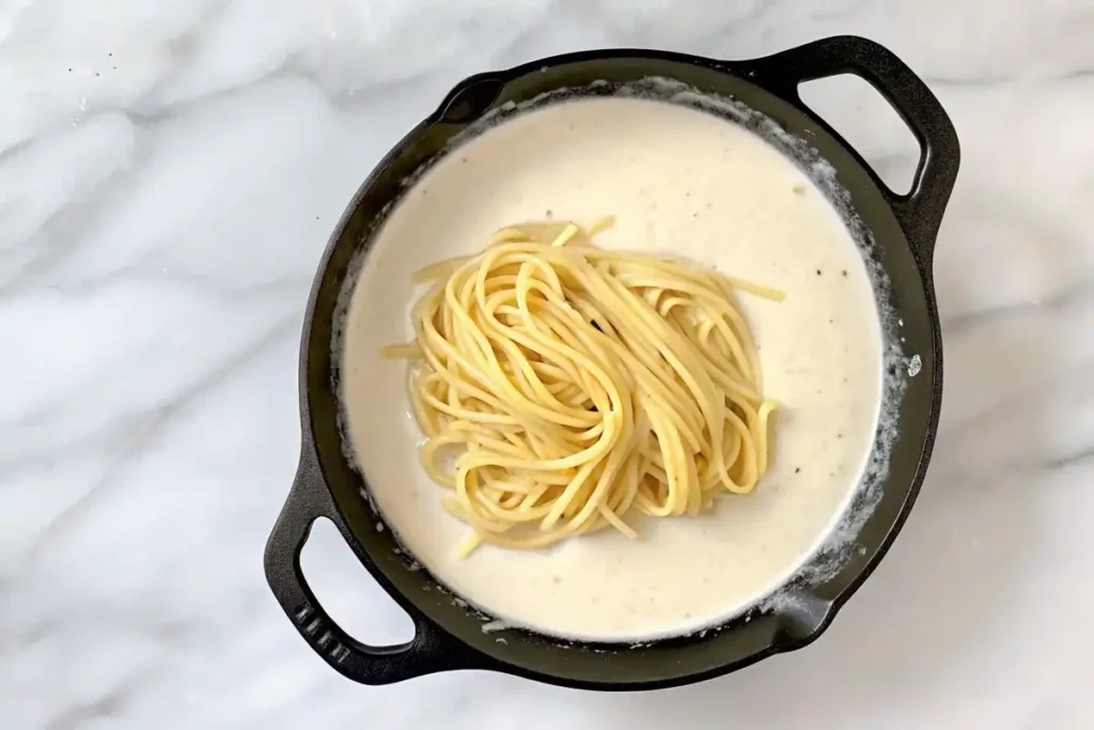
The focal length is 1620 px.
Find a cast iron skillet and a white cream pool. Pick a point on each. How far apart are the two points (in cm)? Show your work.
Cast iron skillet: pixel (740, 633), depth ≈ 74.9 cm
White cream pool: pixel (674, 216), depth ≈ 76.7 cm
Difference across the image ≈ 19.6 cm
Depth difference = 76.7 - 74.9 = 1.8 cm
Distance = √(difference across the image² + depth difference²) = √(19.6² + 1.8²) = 19.7 cm
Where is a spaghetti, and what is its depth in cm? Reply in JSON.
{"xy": [582, 386], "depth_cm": 75.4}
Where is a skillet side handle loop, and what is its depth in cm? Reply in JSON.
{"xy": [313, 612], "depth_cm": 71.4}
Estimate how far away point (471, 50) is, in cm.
79.2
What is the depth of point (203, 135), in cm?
79.1
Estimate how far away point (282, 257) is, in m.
0.788
